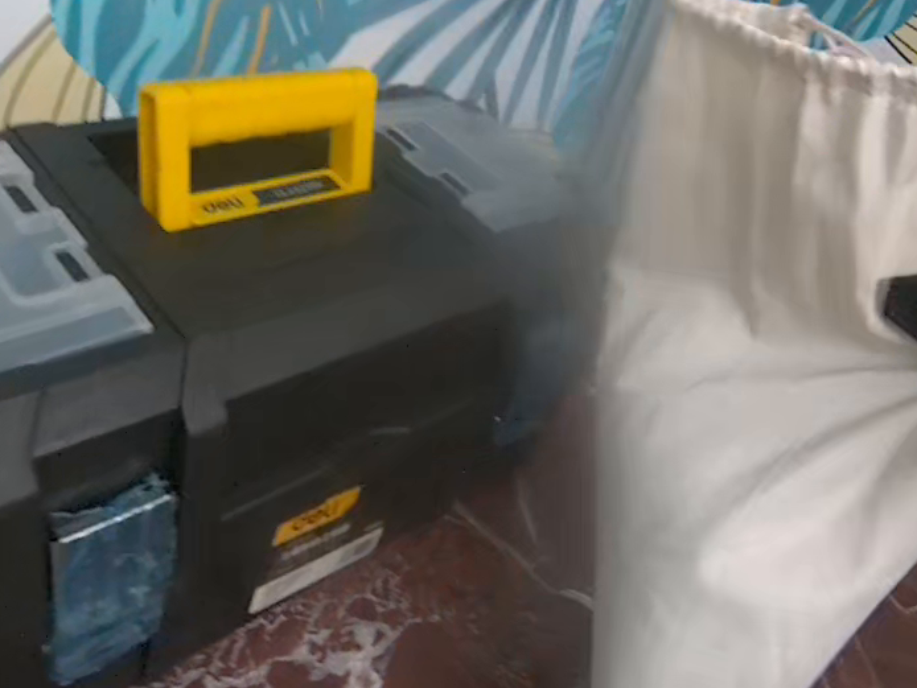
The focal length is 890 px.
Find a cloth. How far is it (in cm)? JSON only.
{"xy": [797, 445], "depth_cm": 32.5}
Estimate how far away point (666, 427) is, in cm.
33.6
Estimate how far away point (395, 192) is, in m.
0.463
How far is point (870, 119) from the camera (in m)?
0.310
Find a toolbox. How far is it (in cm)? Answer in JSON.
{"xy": [93, 423], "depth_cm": 30.2}
